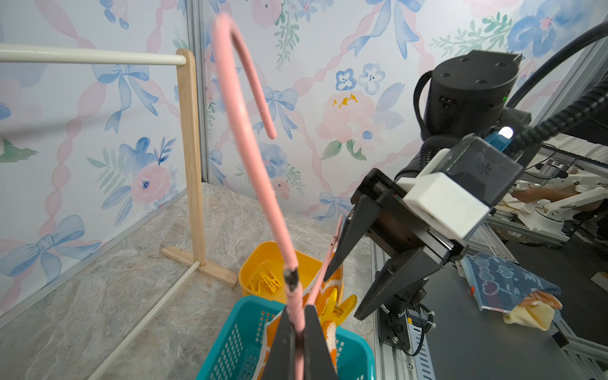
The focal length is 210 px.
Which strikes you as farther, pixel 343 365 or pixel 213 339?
pixel 213 339

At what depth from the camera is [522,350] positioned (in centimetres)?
54.1

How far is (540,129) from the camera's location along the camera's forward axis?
0.13 m

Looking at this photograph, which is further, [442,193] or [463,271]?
[463,271]

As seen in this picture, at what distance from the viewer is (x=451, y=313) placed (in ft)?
1.94

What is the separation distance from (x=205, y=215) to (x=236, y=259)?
21.3 centimetres

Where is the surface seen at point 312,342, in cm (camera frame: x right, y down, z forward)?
(0.4, 4.6, 7.1)

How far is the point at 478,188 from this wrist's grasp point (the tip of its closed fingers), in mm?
104

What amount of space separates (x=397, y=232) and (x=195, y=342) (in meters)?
0.45

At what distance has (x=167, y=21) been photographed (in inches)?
22.99

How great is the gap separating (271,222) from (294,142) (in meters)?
0.72

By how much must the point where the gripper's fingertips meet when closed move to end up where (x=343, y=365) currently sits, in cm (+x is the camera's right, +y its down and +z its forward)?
(8.4, 25.9, 31.1)

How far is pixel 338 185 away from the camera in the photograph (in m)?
0.80

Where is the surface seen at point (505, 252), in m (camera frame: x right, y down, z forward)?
(0.843, 0.225, 0.867)

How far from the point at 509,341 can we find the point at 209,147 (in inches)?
43.49

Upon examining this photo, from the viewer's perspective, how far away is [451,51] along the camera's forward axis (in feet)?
1.79

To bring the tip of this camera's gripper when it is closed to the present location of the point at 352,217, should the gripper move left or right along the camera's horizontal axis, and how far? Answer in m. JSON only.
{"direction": "right", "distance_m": 0.046}

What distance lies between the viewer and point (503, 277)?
63.9 cm

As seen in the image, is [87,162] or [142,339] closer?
[142,339]

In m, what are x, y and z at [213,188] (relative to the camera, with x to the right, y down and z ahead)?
(-0.344, -0.018, 0.849)

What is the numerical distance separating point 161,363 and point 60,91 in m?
0.53

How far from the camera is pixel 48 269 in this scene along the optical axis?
46.7cm

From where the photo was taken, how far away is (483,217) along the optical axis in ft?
0.35

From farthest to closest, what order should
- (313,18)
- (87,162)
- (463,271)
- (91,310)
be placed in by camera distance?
(463,271), (313,18), (87,162), (91,310)

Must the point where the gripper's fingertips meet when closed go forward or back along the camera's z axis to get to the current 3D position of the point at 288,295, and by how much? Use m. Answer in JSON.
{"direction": "back", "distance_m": 0.019}

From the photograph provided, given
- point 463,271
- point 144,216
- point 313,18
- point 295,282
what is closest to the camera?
point 295,282

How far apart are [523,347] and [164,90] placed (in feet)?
3.91
